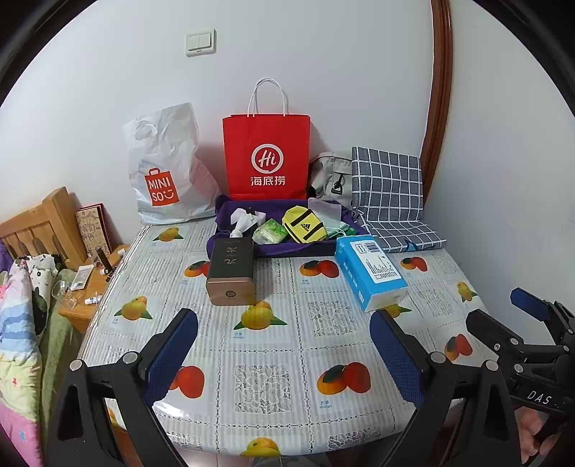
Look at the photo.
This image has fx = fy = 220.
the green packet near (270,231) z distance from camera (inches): 20
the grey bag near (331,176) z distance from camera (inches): 24
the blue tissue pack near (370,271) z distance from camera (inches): 15
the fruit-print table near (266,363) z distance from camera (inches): 12
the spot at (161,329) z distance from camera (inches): 13
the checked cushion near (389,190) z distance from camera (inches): 23
